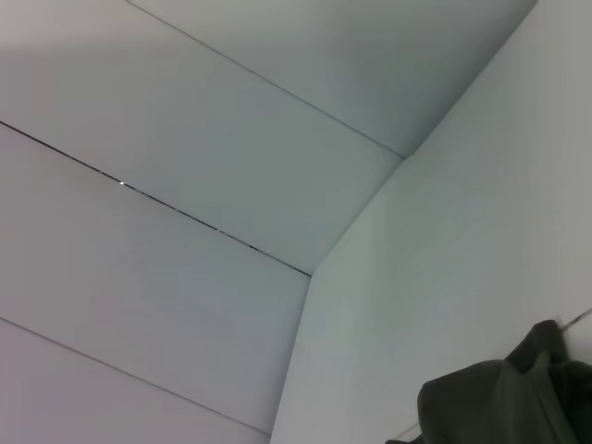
the shirt at x=504, y=402 distance from lens ... 16.4 inches
3D dist the shirt at x=504, y=402 to the point at x=370, y=223 ... 27.7 inches
the point at x=370, y=223 z distance from camera ... 43.6 inches
